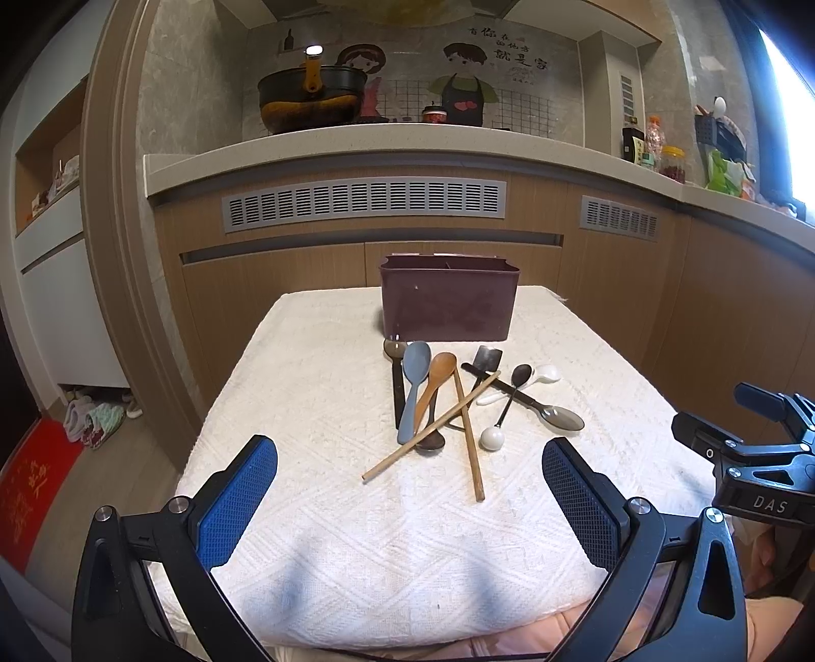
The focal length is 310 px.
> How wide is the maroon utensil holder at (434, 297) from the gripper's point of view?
Approximately 18.0 cm
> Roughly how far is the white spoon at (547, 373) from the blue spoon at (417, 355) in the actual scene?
Approximately 16.2 cm
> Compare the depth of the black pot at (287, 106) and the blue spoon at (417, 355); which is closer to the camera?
The blue spoon
